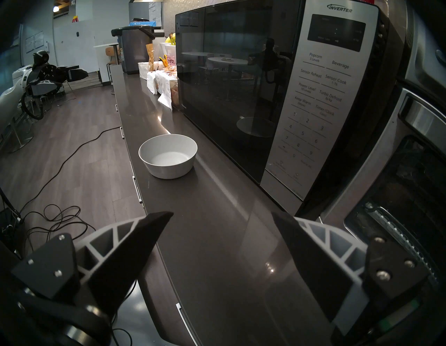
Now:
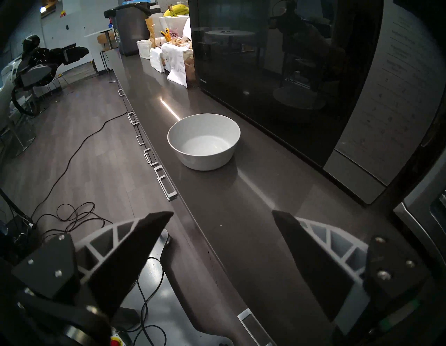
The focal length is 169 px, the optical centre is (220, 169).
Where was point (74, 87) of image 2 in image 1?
[78, 94]
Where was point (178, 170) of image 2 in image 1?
[147, 179]
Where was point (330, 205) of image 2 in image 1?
[260, 215]
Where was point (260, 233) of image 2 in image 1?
[194, 229]
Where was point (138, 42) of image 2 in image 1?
[139, 64]
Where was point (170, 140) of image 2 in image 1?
[140, 153]
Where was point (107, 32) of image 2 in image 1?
[115, 46]
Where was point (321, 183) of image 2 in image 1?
[258, 197]
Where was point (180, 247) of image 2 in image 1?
[156, 259]
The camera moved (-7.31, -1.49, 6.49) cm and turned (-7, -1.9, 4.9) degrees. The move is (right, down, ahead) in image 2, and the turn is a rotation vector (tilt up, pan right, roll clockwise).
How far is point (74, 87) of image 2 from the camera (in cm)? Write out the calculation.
Match in image 1: (78, 94)
Lens distortion: too large to triangulate
Depth ≈ 346.4 cm
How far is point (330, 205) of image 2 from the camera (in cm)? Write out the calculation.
Match in image 1: (260, 215)
Lens distortion: too large to triangulate
Depth ≈ 22.6 cm
